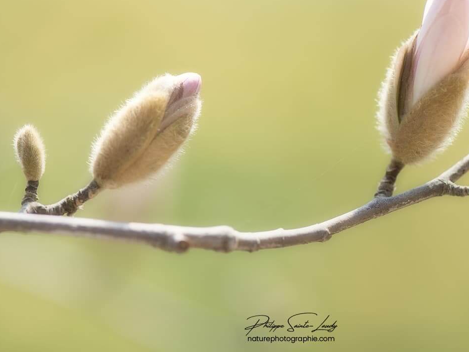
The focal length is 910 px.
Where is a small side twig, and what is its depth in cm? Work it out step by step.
Position in the image: (63, 203)
Edge pixels: (22, 212), (100, 190)
Span in the image = sqrt((100 - 22)^2 + (212 - 190)^2) = 81 px
Physical span: about 1.9 cm
Depth = focal length * physical span / span in the image = 910 * 1.9 / 81 = 21.3 cm
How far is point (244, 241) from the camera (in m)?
0.192
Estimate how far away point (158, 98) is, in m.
0.205
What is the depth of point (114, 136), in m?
0.207
